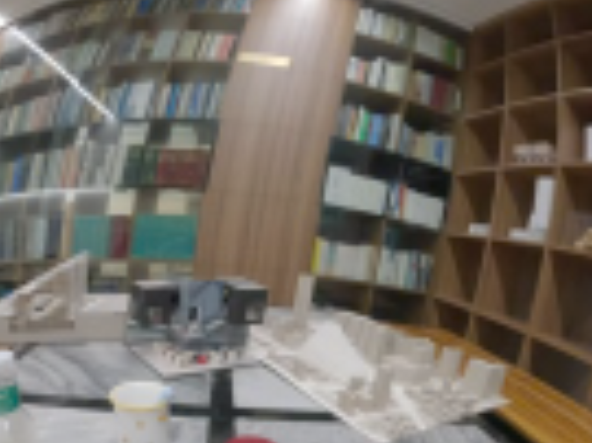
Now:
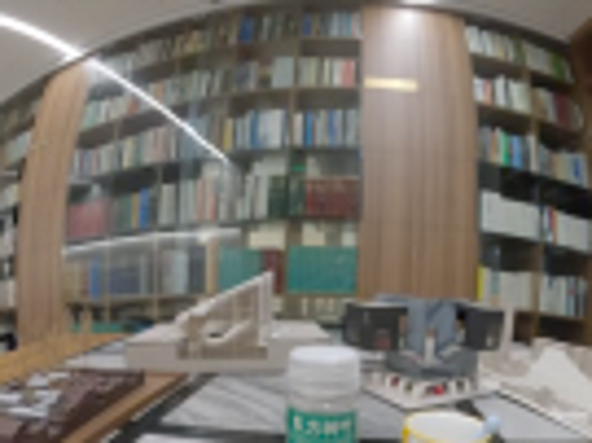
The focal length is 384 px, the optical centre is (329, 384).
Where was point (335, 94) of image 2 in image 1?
[207, 67]
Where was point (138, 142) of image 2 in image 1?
[22, 111]
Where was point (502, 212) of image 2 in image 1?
[348, 187]
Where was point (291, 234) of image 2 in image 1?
[141, 202]
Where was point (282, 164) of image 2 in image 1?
[142, 134]
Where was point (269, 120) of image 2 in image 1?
[139, 91]
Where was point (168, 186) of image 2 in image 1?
[39, 155]
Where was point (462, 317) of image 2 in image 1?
[227, 295]
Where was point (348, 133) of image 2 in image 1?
[209, 106]
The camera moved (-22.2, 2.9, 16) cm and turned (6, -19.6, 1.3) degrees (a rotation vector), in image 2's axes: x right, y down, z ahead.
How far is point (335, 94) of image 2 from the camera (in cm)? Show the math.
Same point in image 1: (207, 67)
Lens distortion: too large to triangulate
Estimated depth ≈ 200.7 cm
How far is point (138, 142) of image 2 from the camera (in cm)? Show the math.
Same point in image 1: (22, 111)
Lens distortion: too large to triangulate
Estimated depth ≈ 212.0 cm
